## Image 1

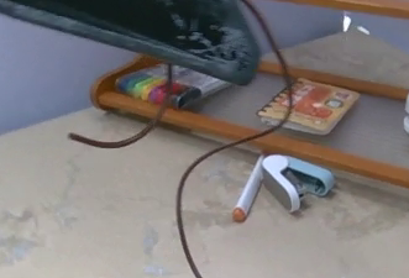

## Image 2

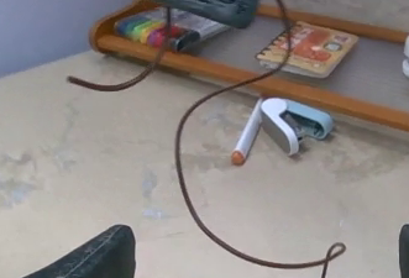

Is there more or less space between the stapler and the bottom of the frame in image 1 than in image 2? less
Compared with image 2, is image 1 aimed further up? yes
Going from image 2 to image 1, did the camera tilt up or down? up
